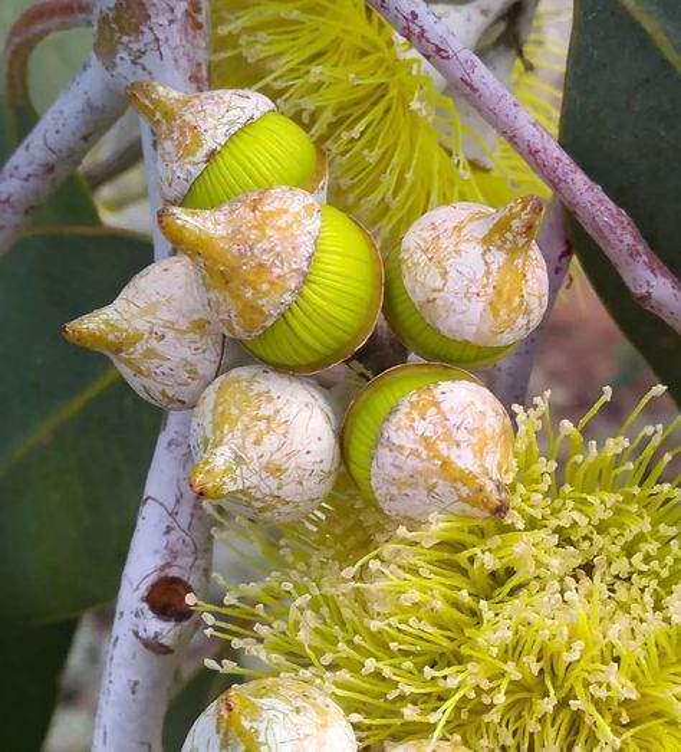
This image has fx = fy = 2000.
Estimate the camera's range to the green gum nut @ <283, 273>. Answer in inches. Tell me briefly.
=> It's 10.5 in away.
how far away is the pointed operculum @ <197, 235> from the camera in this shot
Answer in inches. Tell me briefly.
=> Roughly 10.3 in.
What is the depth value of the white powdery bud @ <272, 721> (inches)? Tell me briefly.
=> 10.3 in or so.
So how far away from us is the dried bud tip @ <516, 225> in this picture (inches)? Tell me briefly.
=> That's 10.6 in.
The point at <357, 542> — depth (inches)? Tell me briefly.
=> Depth: 12.0 in.
